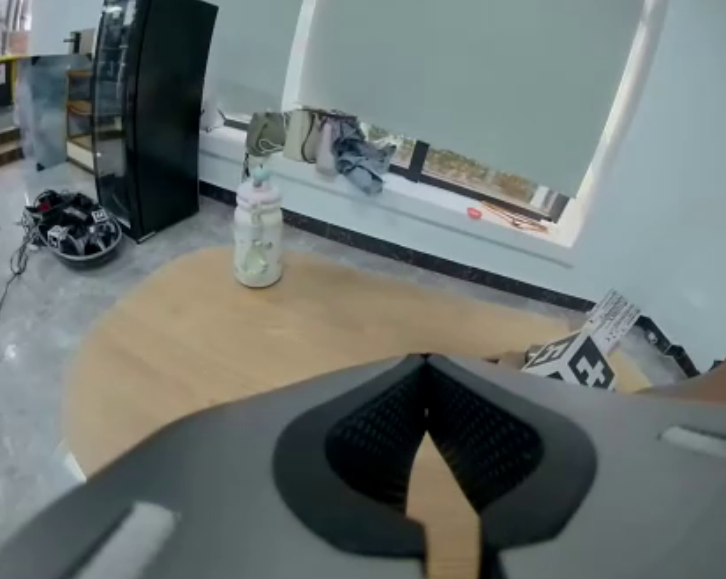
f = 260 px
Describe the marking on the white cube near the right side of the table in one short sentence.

It has bold black-and-white blocky patterns on its faces.

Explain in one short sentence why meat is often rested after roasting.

Resting lets the juices settle back into the meat so fewer run out when it is sliced.

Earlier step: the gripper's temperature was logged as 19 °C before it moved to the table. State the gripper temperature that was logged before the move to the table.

19 °C

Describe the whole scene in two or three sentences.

A gripper with dark, textured jaws is held over a light wooden table in a room with pale walls and a grey floor. A pale bottle stands on the table, with bags and fabric on the windowsill behind it. A tall black cabinet and a dark tub full of equipment are off to the left.

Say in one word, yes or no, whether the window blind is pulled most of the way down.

Yes

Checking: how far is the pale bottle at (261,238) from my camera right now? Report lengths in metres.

0.40

